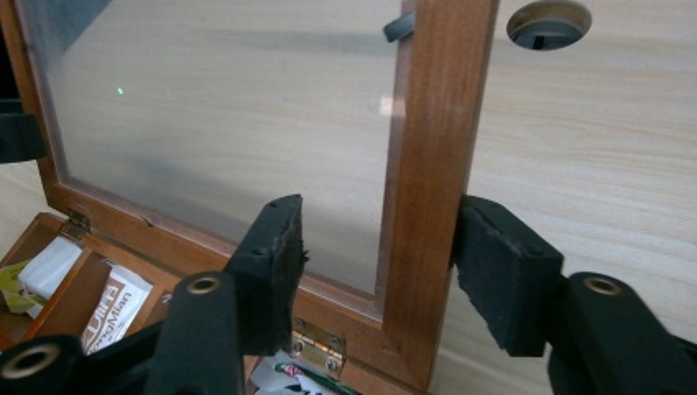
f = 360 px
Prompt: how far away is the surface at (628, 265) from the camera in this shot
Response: Approx. 6.3 in

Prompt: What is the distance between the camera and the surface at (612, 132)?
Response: Approx. 7.5 in

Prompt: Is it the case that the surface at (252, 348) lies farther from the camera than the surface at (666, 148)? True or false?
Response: False

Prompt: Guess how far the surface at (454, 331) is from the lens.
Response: Approx. 6.7 in

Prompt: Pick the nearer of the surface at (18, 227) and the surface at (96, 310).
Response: The surface at (96, 310)

